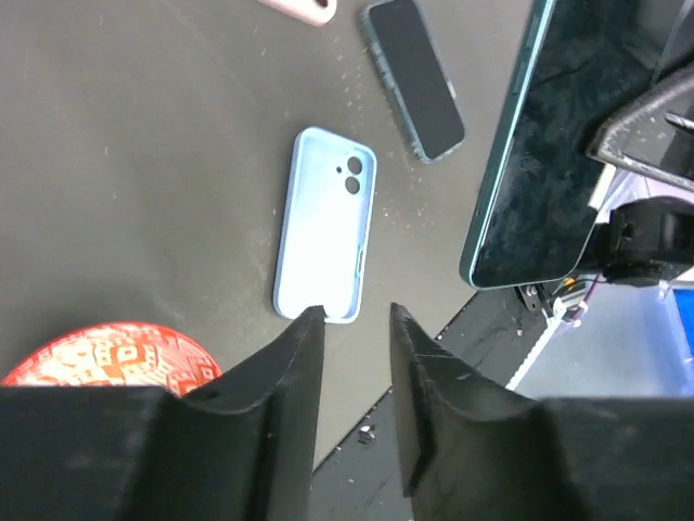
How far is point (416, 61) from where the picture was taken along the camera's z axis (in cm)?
40.1

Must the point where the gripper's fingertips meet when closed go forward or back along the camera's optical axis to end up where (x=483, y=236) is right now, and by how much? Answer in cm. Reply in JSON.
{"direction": "forward", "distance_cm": 1.9}

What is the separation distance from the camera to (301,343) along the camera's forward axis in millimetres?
105

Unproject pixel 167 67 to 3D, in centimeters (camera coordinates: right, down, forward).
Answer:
(-12.5, -13.0, 28.2)

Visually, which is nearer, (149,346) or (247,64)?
(149,346)

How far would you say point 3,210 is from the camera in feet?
0.760

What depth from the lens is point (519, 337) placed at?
0.499 m

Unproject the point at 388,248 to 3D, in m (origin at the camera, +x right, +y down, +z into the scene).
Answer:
(0.033, -0.012, 0.393)

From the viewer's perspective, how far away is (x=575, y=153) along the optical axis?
0.169 metres

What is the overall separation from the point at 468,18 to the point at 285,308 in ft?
1.243

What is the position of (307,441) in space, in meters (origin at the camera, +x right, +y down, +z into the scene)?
(-0.009, 0.035, 0.082)

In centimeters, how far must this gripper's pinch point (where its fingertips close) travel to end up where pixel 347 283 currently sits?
21.5

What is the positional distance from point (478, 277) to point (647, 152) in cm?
8.8

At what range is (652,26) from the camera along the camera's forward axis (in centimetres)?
15.8

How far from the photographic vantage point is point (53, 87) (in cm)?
24.6

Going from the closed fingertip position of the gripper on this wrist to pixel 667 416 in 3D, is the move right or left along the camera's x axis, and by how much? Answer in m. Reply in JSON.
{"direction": "right", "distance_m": 0.024}

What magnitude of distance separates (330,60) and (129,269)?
232 millimetres

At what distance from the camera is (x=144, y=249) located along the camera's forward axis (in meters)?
0.273

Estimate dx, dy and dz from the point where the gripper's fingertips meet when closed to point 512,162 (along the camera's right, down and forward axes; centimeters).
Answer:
(5.9, -5.6, 0.9)

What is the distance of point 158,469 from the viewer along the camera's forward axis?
3.1 cm

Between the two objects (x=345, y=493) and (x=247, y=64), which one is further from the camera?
(x=345, y=493)

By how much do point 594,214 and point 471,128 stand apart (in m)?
0.301

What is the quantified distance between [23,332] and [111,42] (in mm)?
182

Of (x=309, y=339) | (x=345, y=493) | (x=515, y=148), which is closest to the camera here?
(x=309, y=339)

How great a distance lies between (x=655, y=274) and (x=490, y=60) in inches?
11.52

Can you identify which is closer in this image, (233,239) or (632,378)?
(233,239)

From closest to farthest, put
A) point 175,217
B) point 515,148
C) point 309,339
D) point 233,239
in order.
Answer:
point 309,339 → point 515,148 → point 175,217 → point 233,239
